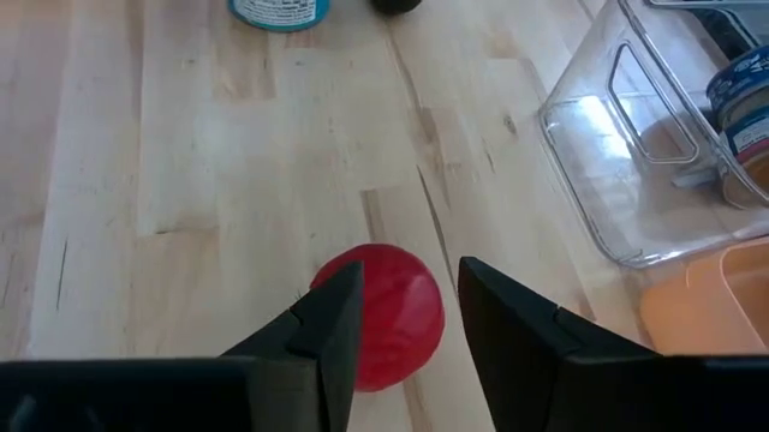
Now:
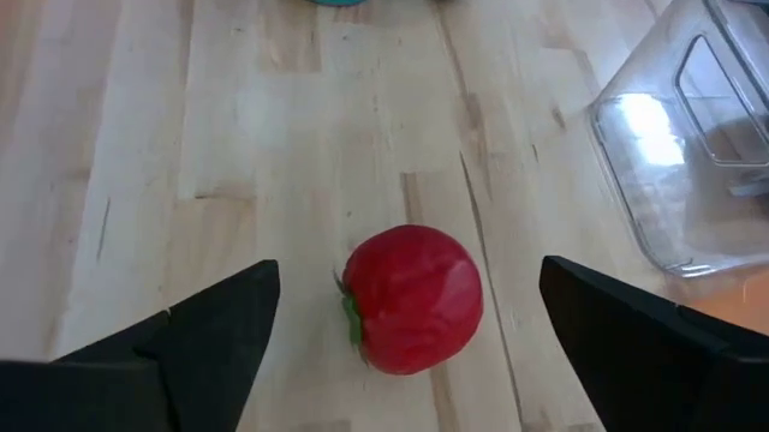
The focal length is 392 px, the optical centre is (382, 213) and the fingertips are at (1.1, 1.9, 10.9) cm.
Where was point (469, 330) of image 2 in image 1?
[432, 343]
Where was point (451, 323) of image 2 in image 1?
[413, 338]
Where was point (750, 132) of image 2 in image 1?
[677, 130]
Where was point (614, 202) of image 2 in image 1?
[567, 201]
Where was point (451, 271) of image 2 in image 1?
[410, 287]
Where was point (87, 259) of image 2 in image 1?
[45, 308]
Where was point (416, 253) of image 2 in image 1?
[375, 272]
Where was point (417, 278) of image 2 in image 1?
[377, 296]
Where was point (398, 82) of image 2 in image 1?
[352, 102]
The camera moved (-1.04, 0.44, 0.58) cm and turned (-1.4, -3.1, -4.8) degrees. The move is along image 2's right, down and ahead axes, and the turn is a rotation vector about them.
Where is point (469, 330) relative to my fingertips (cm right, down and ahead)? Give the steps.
Match in image 1: (432, 343)
Lens distortion: small
Without the rotation = (432, 343) rotated by (1.4, 3.1, 4.8) degrees = (443, 338)
Shift in x = 443 - 469 = -26 px
Pixels from centre = 443 - 382 = 61 px
Depth = (focal length · move right - pixels from centre · move ahead) / shift = (392 · (-1.04) - 61 · 0.58) / (-26) = (-407.68 - 35.38) / (-26) = -443.06 / (-26) = 17.0 cm
Right of the camera = (x - centre x) · depth / focal length = (469 - 382) · 17.0 / 392 = 3.8 cm
Down from the camera = (y - centre y) · depth / focal length = (330 - 213) · 17.0 / 392 = 5.1 cm
Offset = (right, down, depth) - fingertips = (3.8, 5.1, 17.0) - (1.1, 1.9, 10.9) = (2.7, 3.2, 6.1) cm
Would the fingertips close on that exact spot? no
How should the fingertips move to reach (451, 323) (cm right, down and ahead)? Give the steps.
Match in image 1: (413, 338)
Lens distortion: small
Without the rotation = (413, 338) rotated by (1.4, 3.1, 4.8) degrees = (424, 331)
Shift in x = 424 - 451 = -27 px
Pixels from centre = 424 - 382 = 42 px
Depth = (focal length · move right - pixels from centre · move ahead) / shift = (392 · (-1.04) - 42 · 0.58) / (-27) = (-407.68 - 24.36) / (-27) = -432.04 / (-27) = 16.0 cm
Right of the camera = (x - centre x) · depth / focal length = (451 - 382) · 16.0 / 392 = 2.8 cm
Down from the camera = (y - centre y) · depth / focal length = (323 - 213) · 16.0 / 392 = 4.5 cm
Offset = (right, down, depth) - fingertips = (2.8, 4.5, 16.0) - (1.1, 1.9, 10.9) = (1.7, 2.6, 5.1) cm
Would the fingertips close on that exact spot? no
